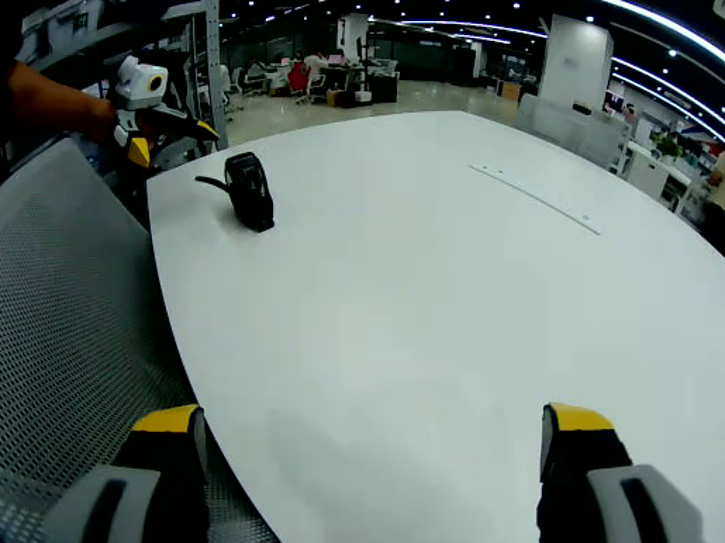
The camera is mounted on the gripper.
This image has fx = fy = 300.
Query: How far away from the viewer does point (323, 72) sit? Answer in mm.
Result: Somewhere near 4114mm.
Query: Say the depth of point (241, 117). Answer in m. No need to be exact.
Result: Roughly 3.78m from the viewpoint.
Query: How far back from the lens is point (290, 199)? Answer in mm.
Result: Approximately 432mm.
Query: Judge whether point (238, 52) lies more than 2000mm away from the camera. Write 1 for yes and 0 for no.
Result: 1
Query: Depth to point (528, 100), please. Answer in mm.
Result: 1002mm.
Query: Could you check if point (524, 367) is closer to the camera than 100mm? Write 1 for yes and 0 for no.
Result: 0
